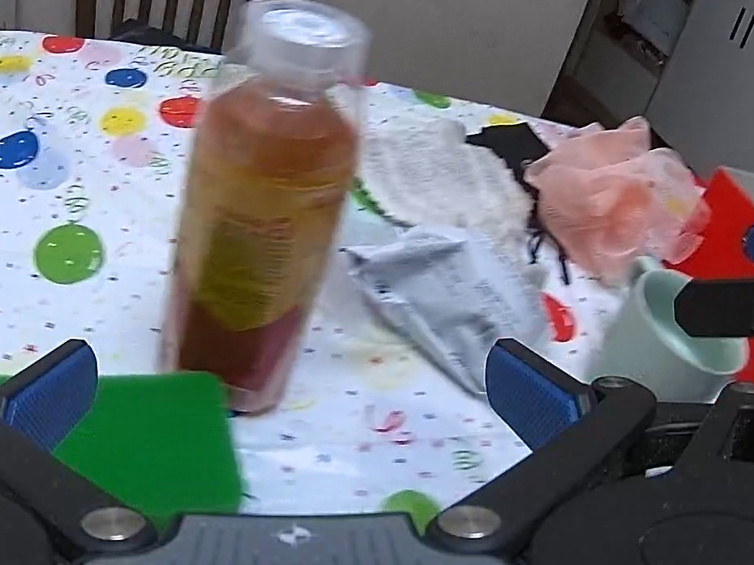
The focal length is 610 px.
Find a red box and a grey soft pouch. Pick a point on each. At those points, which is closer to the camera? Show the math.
Red box: pixel (727, 230), depth ≈ 40.3 cm
Grey soft pouch: pixel (445, 301), depth ≈ 33.2 cm
Comparison: 33.2 < 40.3
Closer to the camera: grey soft pouch
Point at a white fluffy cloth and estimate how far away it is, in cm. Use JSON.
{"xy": [441, 169], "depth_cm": 47.8}
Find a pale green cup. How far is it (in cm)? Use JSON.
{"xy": [664, 341], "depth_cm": 27.8}
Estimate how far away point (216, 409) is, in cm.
24.9
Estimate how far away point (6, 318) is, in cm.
29.6
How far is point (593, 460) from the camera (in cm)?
6.8
